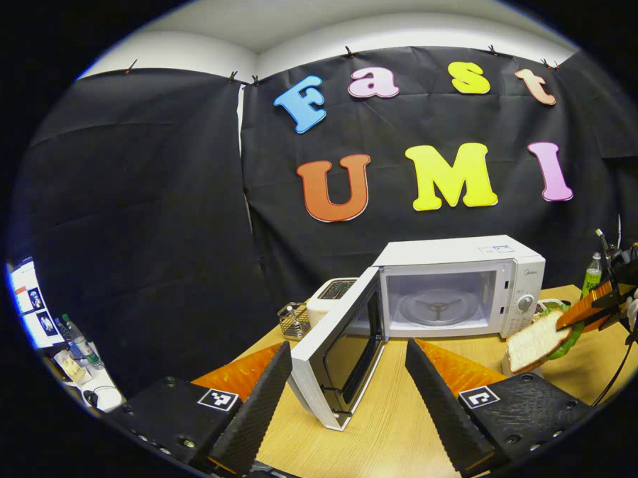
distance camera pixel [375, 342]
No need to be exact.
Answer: About 0.48 metres
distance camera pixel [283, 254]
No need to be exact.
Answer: About 1.00 metres
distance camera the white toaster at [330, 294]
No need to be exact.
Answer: About 0.58 metres
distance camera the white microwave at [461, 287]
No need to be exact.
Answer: About 0.60 metres
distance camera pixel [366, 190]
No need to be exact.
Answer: About 0.87 metres
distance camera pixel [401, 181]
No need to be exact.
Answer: About 0.83 metres
